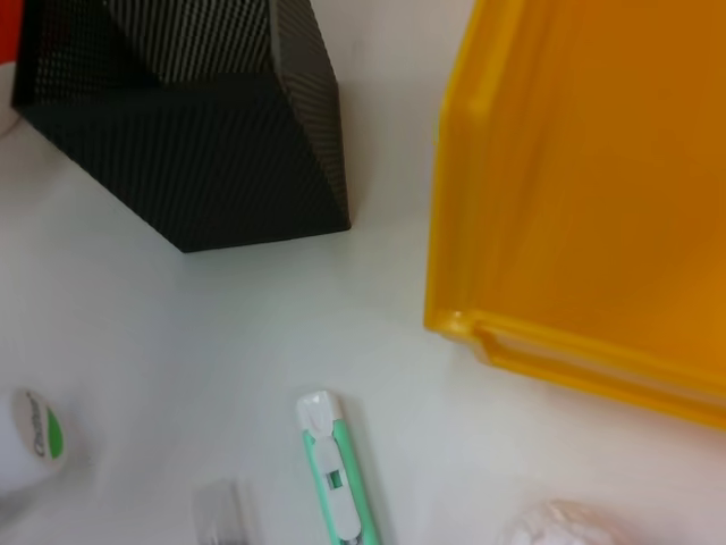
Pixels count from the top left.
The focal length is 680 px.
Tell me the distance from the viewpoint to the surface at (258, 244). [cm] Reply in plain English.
From where the picture was taken, the surface at (258, 244) is about 28.2 centimetres away.
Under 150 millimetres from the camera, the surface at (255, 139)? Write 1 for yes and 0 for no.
0
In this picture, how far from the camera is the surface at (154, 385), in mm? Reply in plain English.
The surface at (154, 385) lies at roughly 268 millimetres from the camera.
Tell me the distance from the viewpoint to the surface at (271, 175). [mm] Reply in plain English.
The camera sees the surface at (271, 175) at a depth of 232 millimetres.
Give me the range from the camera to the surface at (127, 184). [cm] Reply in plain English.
The depth of the surface at (127, 184) is 22.9 centimetres.
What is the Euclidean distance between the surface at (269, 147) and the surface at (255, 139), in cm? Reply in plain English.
In the real scene, the surface at (269, 147) and the surface at (255, 139) are separated by 0.6 centimetres, point to point.
